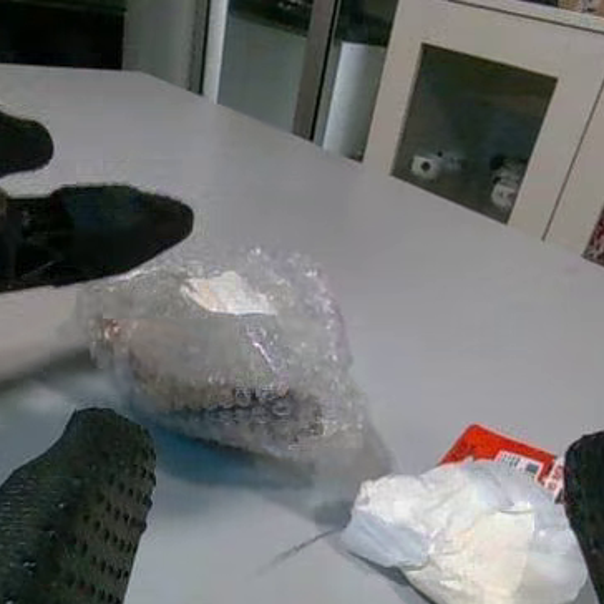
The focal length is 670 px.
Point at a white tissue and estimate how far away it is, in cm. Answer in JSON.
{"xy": [475, 531], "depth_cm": 20.3}
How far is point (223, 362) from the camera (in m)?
0.231
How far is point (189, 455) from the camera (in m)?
0.248
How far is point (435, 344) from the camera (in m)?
0.365
